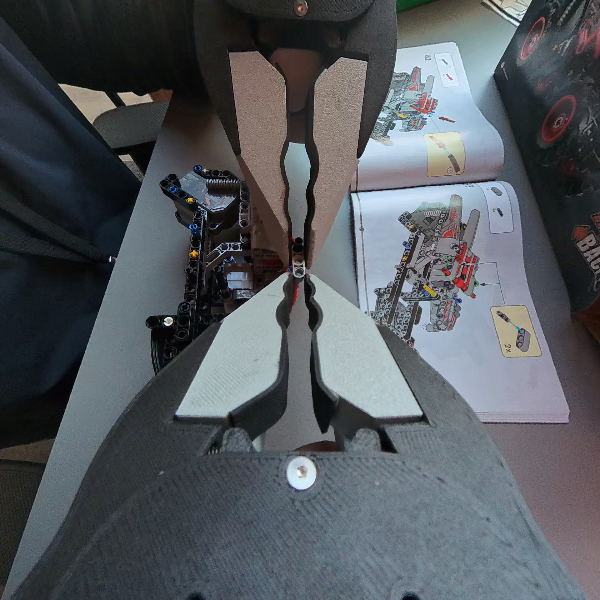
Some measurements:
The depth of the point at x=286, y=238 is 14.2 cm.
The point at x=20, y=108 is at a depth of 22.0 cm.
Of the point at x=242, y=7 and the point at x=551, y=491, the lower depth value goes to the point at x=242, y=7.
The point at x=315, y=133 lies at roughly 12.5 cm from the camera.
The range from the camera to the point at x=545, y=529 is 14.8 cm.
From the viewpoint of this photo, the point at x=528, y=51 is 21.5 cm away.
